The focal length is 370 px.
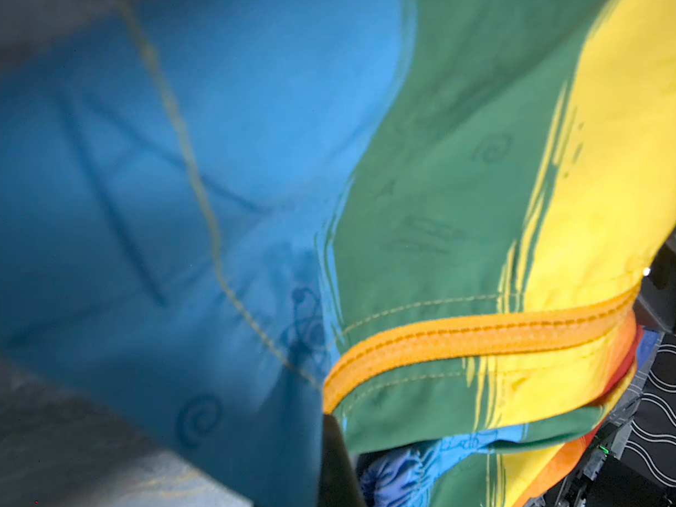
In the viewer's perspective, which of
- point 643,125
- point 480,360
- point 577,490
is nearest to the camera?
point 643,125

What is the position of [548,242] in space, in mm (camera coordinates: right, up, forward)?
(57, 3, 106)

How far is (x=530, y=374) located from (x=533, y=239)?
5.5 centimetres

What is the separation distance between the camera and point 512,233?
99mm

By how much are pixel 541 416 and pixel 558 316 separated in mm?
50

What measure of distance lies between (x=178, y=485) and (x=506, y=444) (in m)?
0.138

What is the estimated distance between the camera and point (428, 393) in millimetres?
129

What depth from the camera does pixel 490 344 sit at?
0.405 feet

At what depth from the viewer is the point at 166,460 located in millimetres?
93

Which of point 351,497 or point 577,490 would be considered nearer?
point 351,497

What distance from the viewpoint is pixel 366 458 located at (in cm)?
14.0

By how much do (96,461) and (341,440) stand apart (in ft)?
0.177

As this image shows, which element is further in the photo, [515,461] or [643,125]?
[515,461]

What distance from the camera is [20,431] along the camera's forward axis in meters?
0.069

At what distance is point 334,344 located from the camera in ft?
0.340

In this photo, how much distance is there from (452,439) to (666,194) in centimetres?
10.3

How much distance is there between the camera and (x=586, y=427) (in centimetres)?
17.8

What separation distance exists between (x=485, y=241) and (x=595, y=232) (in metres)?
0.036

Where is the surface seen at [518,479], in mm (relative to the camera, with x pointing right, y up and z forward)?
(85, -99, 190)

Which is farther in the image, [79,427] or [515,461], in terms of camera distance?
[515,461]

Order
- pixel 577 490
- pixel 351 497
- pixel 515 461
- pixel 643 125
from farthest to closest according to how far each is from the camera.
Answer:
pixel 577 490
pixel 515 461
pixel 643 125
pixel 351 497

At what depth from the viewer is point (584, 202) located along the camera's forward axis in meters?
0.102

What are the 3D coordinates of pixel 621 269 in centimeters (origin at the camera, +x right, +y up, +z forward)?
(8.7, -0.4, 12.1)
